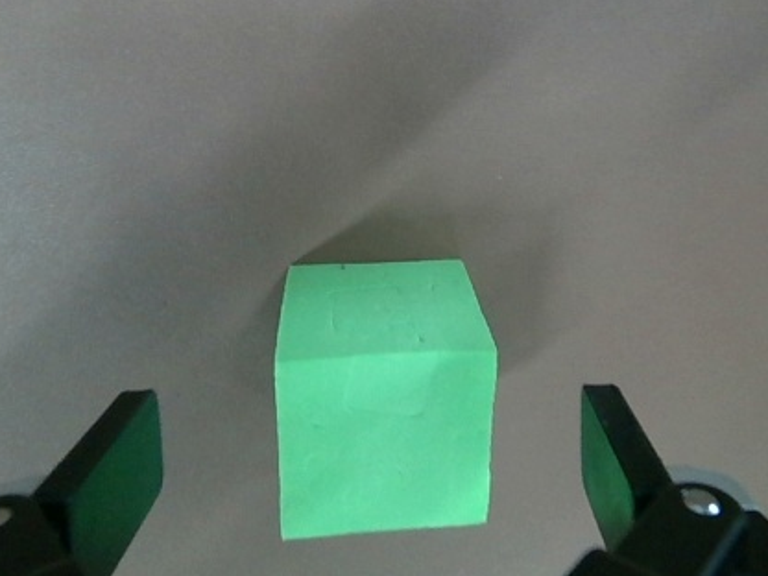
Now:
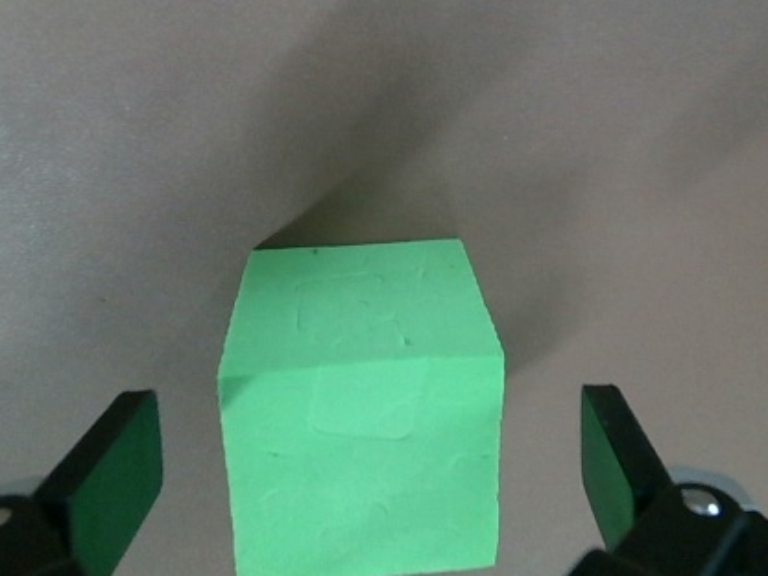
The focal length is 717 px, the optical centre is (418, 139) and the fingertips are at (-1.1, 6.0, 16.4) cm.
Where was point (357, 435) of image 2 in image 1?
[381, 412]
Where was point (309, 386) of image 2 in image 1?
[345, 372]
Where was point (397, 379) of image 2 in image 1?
[413, 368]
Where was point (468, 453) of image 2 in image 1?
[466, 429]
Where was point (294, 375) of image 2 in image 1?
[334, 363]
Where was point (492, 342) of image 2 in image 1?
[487, 340]
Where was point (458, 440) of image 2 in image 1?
[460, 418]
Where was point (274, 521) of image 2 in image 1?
[312, 480]
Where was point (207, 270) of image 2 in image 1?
[251, 280]
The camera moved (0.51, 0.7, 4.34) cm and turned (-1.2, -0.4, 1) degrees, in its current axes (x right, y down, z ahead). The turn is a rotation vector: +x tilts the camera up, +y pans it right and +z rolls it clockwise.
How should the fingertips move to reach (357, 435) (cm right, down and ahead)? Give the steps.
Same point in image 1: (381, 412)
Lens distortion: small
With the camera's turn undone = (381, 412) rotated by (1.2, 0.4, -1) degrees = (391, 395)
Shift in y = 395 - 435 = -40 px
Pixels from centre = 395 - 139 = 256 px
Depth = (focal length × move down - pixels from centre × move ahead) / shift = (717 × 0.7 - 256 × 4.34) / (-40) = (501.9 - 1111.04) / (-40) = -609.14 / (-40) = 15.2 cm
Right of the camera = (x - centre x) × depth / focal length = (357 - 418) × 15.2 / 717 = -1.3 cm
Down from the camera = (y - centre y) × depth / focal length = (435 - 139) × 15.2 / 717 = 6.3 cm
Offset = (right, down, depth) - fingertips = (-1.3, 6.3, 15.2) - (-1.1, 6.0, 16.4) = (-0.2, 0.3, -1.2) cm
Between the fingers? yes
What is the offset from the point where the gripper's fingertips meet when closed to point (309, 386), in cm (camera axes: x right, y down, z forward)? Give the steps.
Same point in image 1: (345, 372)
Lens distortion: small
With the camera's turn undone = (345, 372) rotated by (1.2, 0.4, -1) degrees = (354, 357)
Shift in x = 354 - 309 = 45 px
Pixels from centre = 354 - 418 = -64 px
Depth = (focal length × move right - pixels from centre × move ahead) / shift = (717 × 0.51 - (-64) × 4.34) / 45 = (365.67 - (-277.76)) / 45 = 643.43 / 45 = 14.3 cm
Right of the camera = (x - centre x) × depth / focal length = (309 - 418) × 14.3 / 717 = -2.2 cm
Down from the camera = (y - centre y) × depth / focal length = (386 - 139) × 14.3 / 717 = 4.9 cm
Offset = (right, down, depth) - fingertips = (-2.2, 4.9, 14.3) - (-1.1, 6.0, 16.4) = (-1.1, -1.1, -2.1) cm
Between the fingers? maybe
